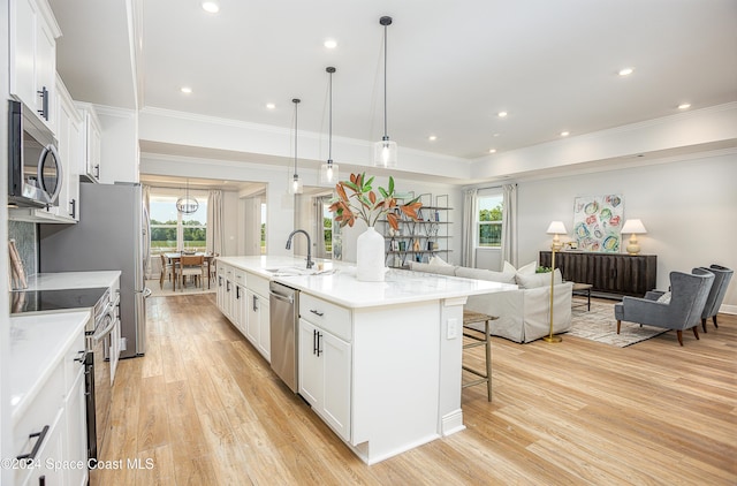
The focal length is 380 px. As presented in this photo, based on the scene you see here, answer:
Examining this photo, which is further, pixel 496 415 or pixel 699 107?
pixel 699 107

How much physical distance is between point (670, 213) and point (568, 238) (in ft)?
5.52

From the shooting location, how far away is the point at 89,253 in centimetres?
335

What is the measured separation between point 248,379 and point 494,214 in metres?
7.43

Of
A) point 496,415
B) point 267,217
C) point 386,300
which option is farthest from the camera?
point 267,217

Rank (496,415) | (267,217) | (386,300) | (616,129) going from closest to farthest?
(386,300) < (496,415) < (616,129) < (267,217)

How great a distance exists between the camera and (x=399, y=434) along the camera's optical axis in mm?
2158

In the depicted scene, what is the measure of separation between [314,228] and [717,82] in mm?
7245

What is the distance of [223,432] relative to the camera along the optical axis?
2.34 metres

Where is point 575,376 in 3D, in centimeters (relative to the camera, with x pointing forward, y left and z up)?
(328, -180, -116)

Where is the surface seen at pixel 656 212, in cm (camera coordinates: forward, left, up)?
(641, -490, 52)

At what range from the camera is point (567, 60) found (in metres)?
3.70

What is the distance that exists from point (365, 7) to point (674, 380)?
13.0ft

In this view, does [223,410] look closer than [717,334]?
Yes

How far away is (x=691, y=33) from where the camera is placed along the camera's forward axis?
3219mm

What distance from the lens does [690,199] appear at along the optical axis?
606 cm

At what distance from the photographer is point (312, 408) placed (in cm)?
251

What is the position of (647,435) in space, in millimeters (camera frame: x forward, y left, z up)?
(2324, -1722, -1189)

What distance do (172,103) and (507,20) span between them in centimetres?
417

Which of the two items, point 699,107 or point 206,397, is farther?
point 699,107

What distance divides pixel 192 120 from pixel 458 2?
164 inches

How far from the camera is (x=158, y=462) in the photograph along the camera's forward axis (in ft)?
6.66

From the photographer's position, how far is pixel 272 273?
3.28m
